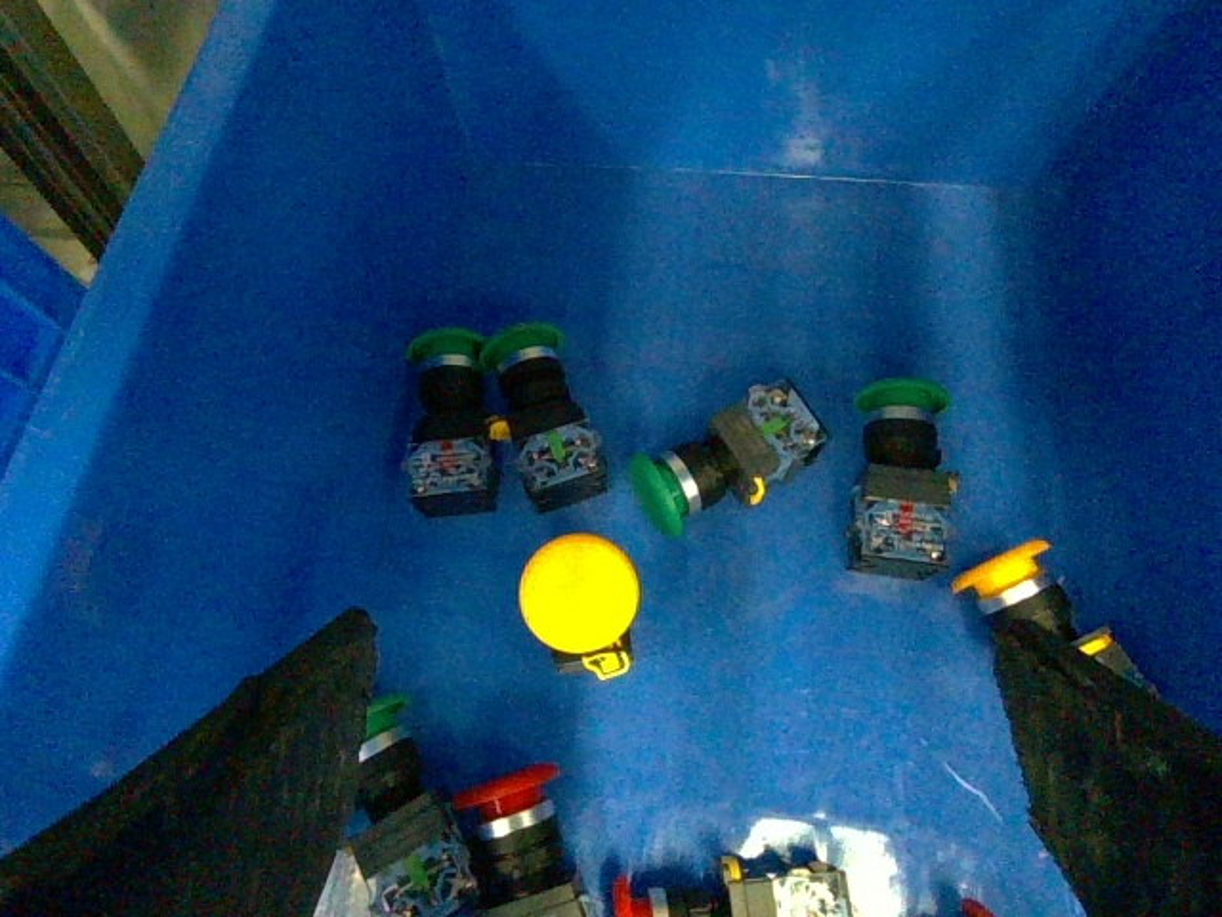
How broad is the yellow button seen at x=579, y=593?
Options: 4 centimetres | 8 centimetres
4 centimetres
In this picture, how far from the camera is the red cap seen at x=510, y=793?
Options: 16 centimetres | 10 centimetres | 26 centimetres
26 centimetres
How far back from the lens is the yellow button seen at x=579, y=593?
Options: 37 centimetres | 24 centimetres
24 centimetres
Now find how far the red cap seen at x=510, y=793 is from the yellow button seen at x=579, y=593.
Options: 8 centimetres | 4 centimetres
8 centimetres
Tell me the distance from the viewpoint to the blue bin.
Options: 18 centimetres | 40 centimetres
40 centimetres
